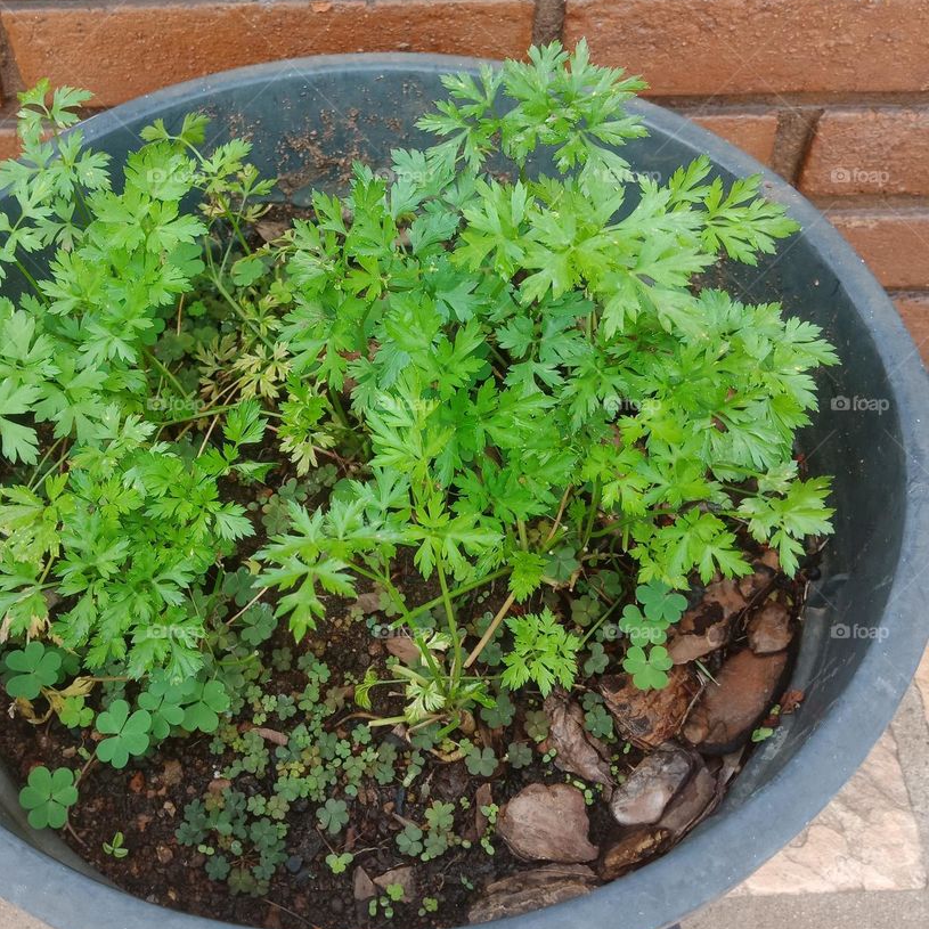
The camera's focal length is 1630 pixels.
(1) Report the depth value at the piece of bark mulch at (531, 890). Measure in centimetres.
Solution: 52.1 cm
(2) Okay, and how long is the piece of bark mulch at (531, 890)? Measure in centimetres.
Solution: 4.2 cm
